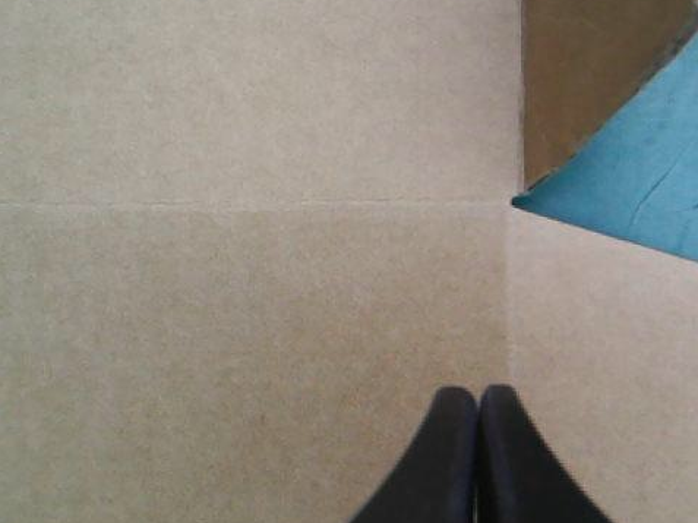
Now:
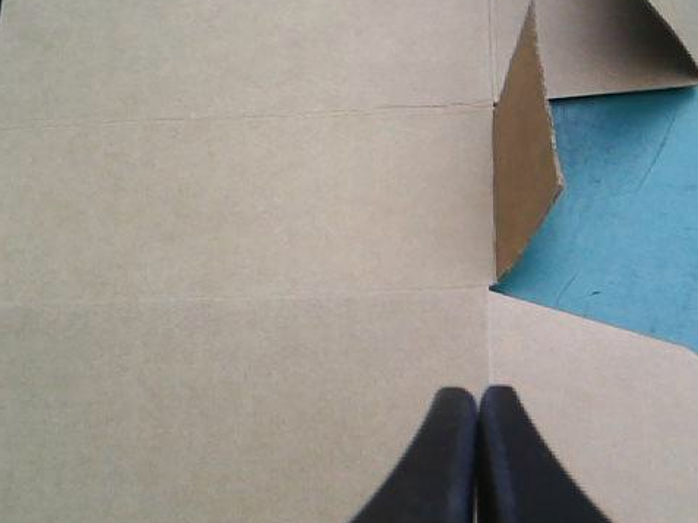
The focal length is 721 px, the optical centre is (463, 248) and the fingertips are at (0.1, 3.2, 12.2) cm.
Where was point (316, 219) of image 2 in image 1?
[201, 61]
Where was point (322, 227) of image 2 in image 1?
[212, 78]
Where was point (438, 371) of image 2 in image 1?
[420, 345]
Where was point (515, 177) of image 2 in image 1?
out of view
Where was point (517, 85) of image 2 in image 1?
out of view
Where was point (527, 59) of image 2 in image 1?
out of view
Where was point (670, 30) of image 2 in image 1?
out of view
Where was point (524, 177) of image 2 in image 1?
out of view
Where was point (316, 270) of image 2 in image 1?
[203, 158]
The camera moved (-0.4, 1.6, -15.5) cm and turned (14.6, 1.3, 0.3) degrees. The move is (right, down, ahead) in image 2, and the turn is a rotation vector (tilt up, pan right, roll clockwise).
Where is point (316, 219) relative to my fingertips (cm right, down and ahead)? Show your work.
In image 1: (201, 61)
Lens distortion: small
With the camera's turn undone = (201, 61) rotated by (-14.6, -1.3, -0.3) degrees = (191, 249)
Parallax in x = 191 - 316 = -125 px
Pixels from centre = 191 - 463 = -272 px
Depth = (focal length · move right - pixels from centre · move ahead) / parallax = (721 · (-0.4) - (-272) · (-15.5)) / (-125) = (-288.4 - 4216) / (-125) = -4504.4 / (-125) = 36.0 cm
Right of the camera = (x - centre x) · depth / focal length = (316 - 463) · 36.0 / 721 = -7.3 cm
Down from the camera = (y - centre y) · depth / focal length = (219 - 248) · 36.0 / 721 = -1.4 cm
From the fingertips = (right, down, depth) - fingertips = (-7.3, -1.4, 36.0) - (0.1, 3.2, 12.2) = (-7.4, -4.6, 23.8) cm
Would the fingertips close on that exact spot? no
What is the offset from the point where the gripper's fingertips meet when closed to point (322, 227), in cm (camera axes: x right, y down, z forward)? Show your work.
In image 1: (212, 78)
Lens distortion: small
With the camera's turn undone = (212, 78) rotated by (-14.6, -1.3, -0.3) degrees = (200, 266)
Parallax in x = 200 - 322 = -122 px
Pixels from centre = 200 - 463 = -263 px
Depth = (focal length · move right - pixels from centre · move ahead) / parallax = (721 · (-0.4) - (-263) · (-15.5)) / (-122) = (-288.4 - 4076.5) / (-122) = -4364.9 / (-122) = 35.8 cm
Right of the camera = (x - centre x) · depth / focal length = (322 - 463) · 35.8 / 721 = -7.0 cm
Down from the camera = (y - centre y) · depth / focal length = (227 - 248) · 35.8 / 721 = -1.0 cm
From the fingertips = (right, down, depth) - fingertips = (-7.0, -1.0, 35.8) - (0.1, 3.2, 12.2) = (-7.1, -4.2, 23.6) cm
Would the fingertips close on that exact spot? no
